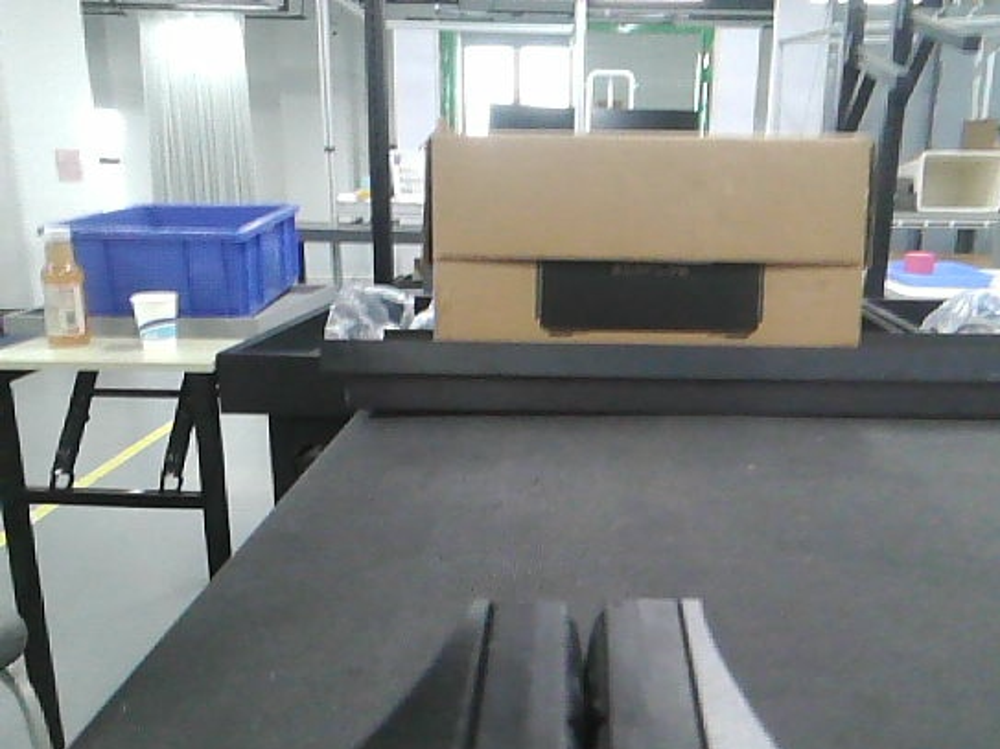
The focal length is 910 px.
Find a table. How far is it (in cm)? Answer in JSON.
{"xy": [74, 356], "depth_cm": 132.3}
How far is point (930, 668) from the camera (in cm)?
49.6
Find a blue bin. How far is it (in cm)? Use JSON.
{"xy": [181, 254], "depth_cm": 139.0}
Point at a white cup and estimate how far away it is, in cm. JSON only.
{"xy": [157, 319], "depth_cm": 133.6}
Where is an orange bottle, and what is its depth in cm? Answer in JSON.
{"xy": [65, 288], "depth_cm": 135.5}
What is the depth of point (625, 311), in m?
0.94
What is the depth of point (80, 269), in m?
1.38
